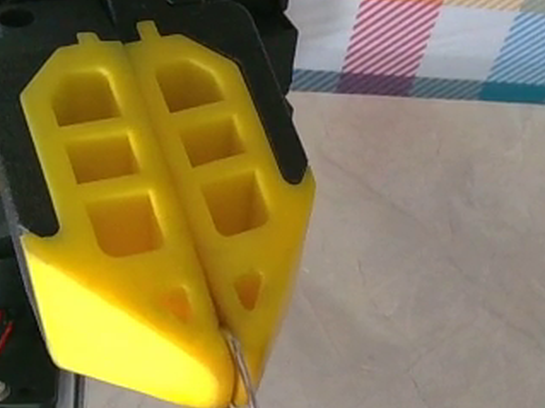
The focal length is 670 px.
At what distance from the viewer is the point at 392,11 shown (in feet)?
2.377

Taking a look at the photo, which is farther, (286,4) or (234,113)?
(286,4)

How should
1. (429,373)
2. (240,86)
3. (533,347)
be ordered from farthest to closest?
1. (533,347)
2. (429,373)
3. (240,86)

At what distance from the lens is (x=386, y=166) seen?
64.2 centimetres

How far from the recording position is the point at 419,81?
31.25 inches

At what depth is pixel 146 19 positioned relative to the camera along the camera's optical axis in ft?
0.421

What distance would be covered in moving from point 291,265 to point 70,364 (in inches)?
1.62

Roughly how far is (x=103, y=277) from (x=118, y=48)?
0.146 feet

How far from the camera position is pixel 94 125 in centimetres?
11.2

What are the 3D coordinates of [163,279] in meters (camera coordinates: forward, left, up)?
(0.102, 0.017, -0.012)

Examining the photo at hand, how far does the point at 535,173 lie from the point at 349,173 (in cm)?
19.5

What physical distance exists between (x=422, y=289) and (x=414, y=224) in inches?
2.90

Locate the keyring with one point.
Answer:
(253, 398)

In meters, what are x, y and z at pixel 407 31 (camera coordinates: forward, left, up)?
(0.744, -0.144, 0.182)

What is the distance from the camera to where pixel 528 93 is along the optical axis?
83.0 centimetres

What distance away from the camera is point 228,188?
11.4 cm

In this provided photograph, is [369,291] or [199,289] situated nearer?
[199,289]

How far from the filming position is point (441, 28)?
74.7 centimetres
